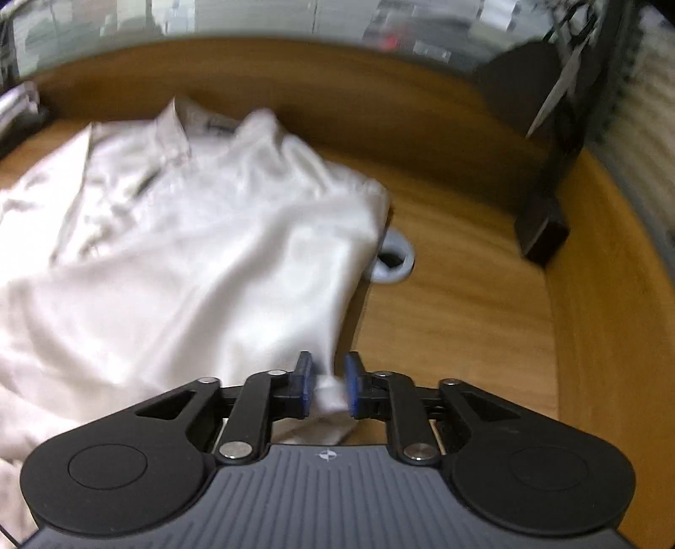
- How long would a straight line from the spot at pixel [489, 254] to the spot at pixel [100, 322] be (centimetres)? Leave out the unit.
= 33.7
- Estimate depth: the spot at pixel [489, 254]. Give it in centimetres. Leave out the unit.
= 27.4
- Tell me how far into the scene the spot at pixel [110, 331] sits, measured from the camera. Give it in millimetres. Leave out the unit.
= 179
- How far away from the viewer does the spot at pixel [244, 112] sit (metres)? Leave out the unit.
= 0.361
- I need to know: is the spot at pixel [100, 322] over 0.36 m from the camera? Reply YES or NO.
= NO.
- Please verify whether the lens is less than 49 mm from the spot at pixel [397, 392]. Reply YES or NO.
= NO.
